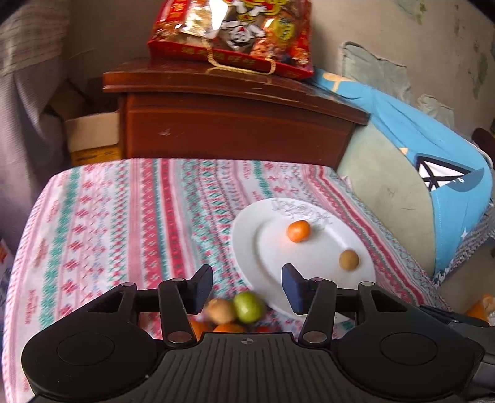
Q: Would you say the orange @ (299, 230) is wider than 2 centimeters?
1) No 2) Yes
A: 2
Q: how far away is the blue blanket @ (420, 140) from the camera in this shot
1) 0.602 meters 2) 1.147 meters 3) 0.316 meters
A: 3
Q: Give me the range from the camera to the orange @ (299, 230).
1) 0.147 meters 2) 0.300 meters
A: 2
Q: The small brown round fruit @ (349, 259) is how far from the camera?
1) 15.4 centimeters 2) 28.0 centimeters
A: 2
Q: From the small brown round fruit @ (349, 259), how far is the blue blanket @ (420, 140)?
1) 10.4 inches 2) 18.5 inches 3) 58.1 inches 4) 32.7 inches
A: 1
